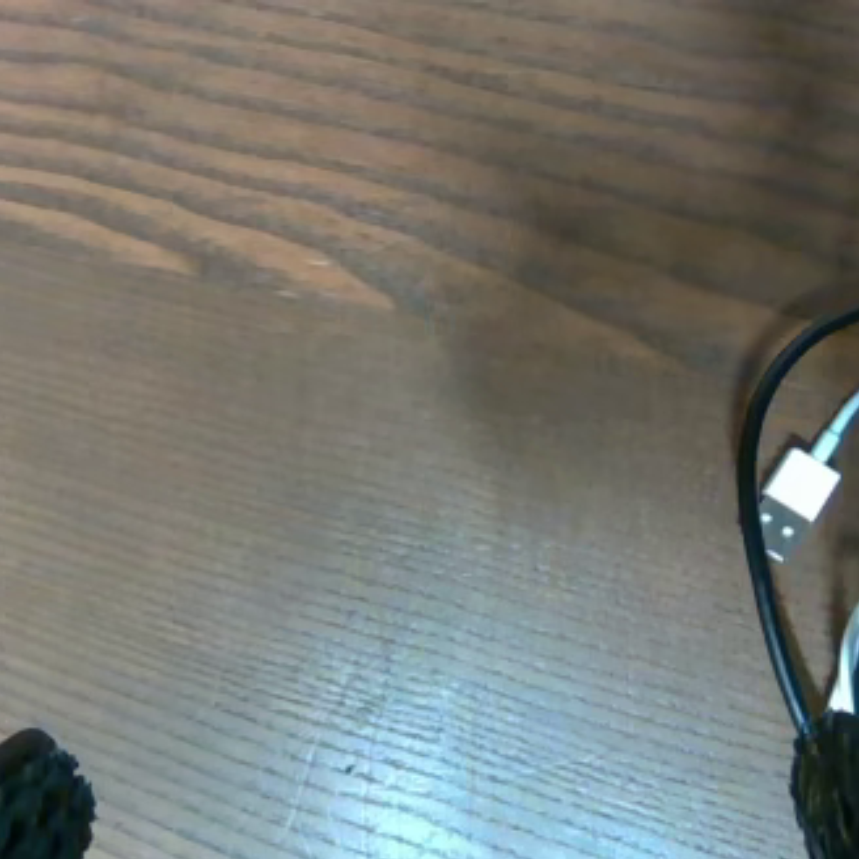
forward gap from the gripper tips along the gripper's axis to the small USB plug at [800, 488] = 5 inches
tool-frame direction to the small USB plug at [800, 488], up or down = down
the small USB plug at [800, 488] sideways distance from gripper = 4 inches to the right
